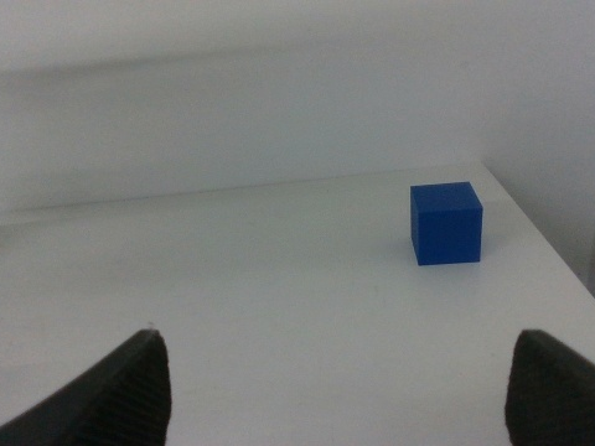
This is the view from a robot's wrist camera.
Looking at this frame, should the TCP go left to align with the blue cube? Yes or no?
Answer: No.
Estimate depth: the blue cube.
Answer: 44.3 centimetres.
